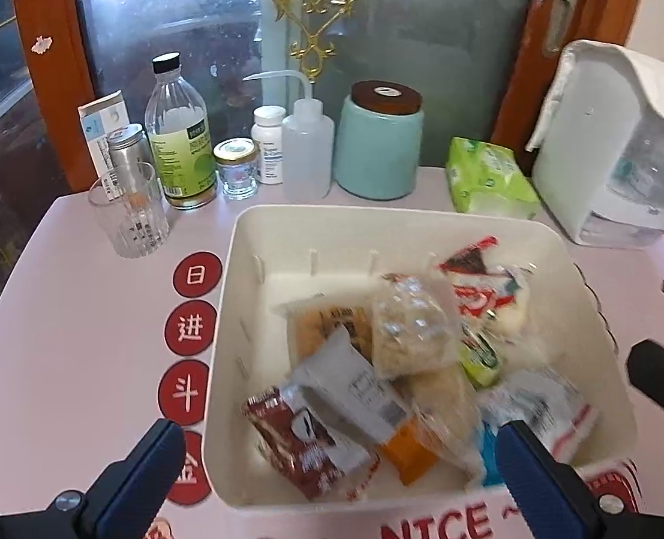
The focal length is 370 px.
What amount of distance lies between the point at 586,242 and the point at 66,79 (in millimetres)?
770

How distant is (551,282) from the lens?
333 millimetres

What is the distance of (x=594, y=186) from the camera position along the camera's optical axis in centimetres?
38.2

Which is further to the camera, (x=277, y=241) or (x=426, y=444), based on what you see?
(x=277, y=241)

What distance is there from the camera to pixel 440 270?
14.81 inches

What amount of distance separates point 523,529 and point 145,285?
1.447ft

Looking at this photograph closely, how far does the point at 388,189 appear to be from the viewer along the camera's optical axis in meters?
0.464

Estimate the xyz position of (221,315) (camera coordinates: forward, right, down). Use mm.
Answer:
(243, -76, 30)

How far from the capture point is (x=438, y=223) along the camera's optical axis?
1.106 feet

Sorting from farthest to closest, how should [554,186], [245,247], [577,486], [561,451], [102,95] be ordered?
1. [554,186]
2. [102,95]
3. [245,247]
4. [561,451]
5. [577,486]

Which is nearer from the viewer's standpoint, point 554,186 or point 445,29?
point 445,29

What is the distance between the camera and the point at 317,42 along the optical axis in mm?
419

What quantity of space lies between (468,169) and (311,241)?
0.813 ft

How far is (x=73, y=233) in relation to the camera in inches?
16.65

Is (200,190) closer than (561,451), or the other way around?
(561,451)

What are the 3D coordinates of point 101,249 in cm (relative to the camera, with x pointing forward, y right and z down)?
(40.3, -29.1, -3.4)

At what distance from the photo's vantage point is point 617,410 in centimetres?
21.7

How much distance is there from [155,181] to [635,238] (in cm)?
70.0

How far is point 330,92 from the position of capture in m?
0.479

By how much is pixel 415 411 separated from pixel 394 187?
30.6 centimetres

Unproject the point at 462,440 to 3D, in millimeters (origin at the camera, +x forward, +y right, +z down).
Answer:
(223, 91, 116)

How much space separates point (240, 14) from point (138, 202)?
26.7 centimetres

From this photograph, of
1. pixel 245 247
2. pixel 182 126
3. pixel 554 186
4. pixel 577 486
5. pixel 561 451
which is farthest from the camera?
pixel 554 186
